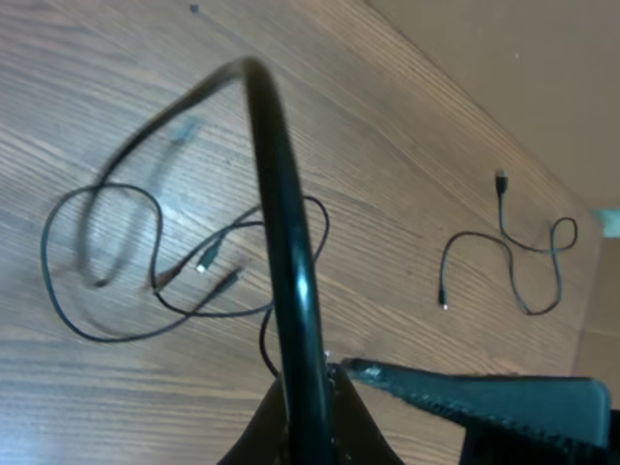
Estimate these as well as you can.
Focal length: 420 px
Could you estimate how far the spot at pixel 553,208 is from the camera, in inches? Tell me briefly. Looking through the camera, the spot at pixel 553,208 is about 32 inches away.
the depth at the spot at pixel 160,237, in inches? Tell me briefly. The spot at pixel 160,237 is at a depth of 18 inches.
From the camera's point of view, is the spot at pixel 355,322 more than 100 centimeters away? no
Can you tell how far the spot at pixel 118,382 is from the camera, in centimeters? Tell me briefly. The spot at pixel 118,382 lies at roughly 43 centimeters from the camera.
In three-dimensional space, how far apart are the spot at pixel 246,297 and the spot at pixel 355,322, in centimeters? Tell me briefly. Straight-line distance, the spot at pixel 246,297 to the spot at pixel 355,322: 17 centimeters.
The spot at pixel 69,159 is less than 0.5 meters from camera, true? yes
